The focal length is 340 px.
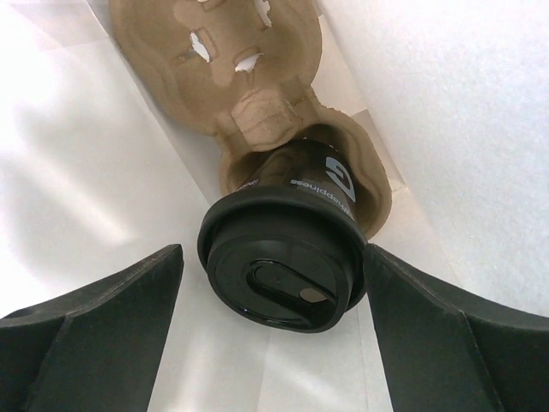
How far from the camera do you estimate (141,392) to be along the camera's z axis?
0.11 meters

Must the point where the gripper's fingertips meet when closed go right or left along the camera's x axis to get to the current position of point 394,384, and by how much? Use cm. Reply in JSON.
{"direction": "right", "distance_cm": 4.1}

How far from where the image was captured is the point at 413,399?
0.314 feet

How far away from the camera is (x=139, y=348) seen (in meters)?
0.10

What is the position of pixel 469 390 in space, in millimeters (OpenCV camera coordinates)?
(40, 37, 69)

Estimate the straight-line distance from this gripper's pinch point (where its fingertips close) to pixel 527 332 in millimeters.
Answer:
105

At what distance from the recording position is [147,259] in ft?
0.40

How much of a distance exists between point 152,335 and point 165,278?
0.02 meters

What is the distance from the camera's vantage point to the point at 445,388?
0.08 metres

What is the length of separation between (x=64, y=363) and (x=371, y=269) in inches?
4.25

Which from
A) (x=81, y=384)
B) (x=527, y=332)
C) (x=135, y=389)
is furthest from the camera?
(x=135, y=389)

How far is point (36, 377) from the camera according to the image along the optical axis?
0.198 ft

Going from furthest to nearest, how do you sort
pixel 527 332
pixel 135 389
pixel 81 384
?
pixel 135 389 → pixel 81 384 → pixel 527 332

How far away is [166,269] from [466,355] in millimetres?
101

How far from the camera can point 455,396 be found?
0.243 feet

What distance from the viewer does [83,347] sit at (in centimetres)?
7.4

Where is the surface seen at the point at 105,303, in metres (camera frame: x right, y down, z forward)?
(-0.042, 0.023, 0.084)

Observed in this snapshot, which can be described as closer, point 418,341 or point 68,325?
point 68,325

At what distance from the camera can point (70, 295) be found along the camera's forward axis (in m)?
0.09

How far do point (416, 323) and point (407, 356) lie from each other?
0.01 metres

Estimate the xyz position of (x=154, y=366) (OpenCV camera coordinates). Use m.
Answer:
(-0.042, 0.055, 0.118)

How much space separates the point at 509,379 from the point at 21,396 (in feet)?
0.28

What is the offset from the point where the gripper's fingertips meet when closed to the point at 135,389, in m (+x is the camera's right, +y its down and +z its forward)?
(-0.041, 0.035, -0.048)

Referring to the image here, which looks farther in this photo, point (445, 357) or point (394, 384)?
point (394, 384)

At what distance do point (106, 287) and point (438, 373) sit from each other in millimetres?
90
